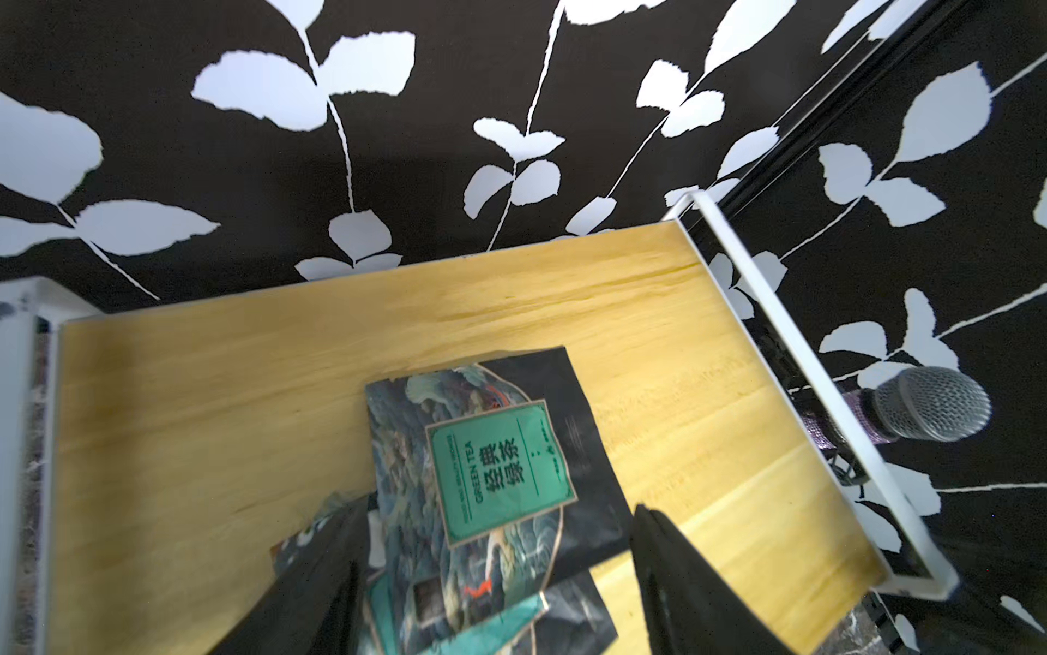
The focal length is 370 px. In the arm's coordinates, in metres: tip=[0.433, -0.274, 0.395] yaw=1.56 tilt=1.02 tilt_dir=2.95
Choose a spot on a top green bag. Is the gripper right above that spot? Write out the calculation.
Top green bag: at (498, 470)
Where the gripper would land: (487, 529)
Gap right in the picture: about 0.003 m
Gap up in the picture: about 0.017 m
Picture right, in the arm's axes = (cos(yaw), sin(yaw)) = (cos(1.56), sin(1.56)) = (0.011, 1.000)
Picture up, in the arm's axes = (-sin(yaw), cos(yaw)) = (-1.000, 0.011)
Move = gap right * picture right + gap up * picture up = 0.003 * (0.011, 1.000) + 0.017 * (-1.000, 0.011) = (-0.017, 0.003) m
New position = tip + move = (0.433, -0.274) + (-0.017, 0.003) = (0.416, -0.271) m
Length of the move = sqrt((-0.017)^2 + 0.003^2) = 0.017 m
Lined up (within 0.02 m)? 0.017 < 0.02, so yes
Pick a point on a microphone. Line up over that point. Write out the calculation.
Microphone: at (930, 403)
Where the gripper would land: (487, 529)
Gap right in the picture: about 0.321 m
Gap up in the picture: about 0.076 m
Picture right, in the arm's axes = (cos(yaw), sin(yaw)) = (cos(1.56), sin(1.56)) = (0.011, 1.000)
Picture up, in the arm's axes = (-sin(yaw), cos(yaw)) = (-1.000, 0.011)
Move = gap right * picture right + gap up * picture up = 0.321 * (0.011, 1.000) + 0.076 * (-1.000, 0.011) = (-0.072, 0.322) m
New position = tip + move = (0.433, -0.274) + (-0.072, 0.322) = (0.361, 0.048) m
Length of the move = sqrt((-0.072)^2 + 0.322^2) = 0.330 m
Lined up to begin with (within 0.02 m)? 0.330 >= 0.02, so no
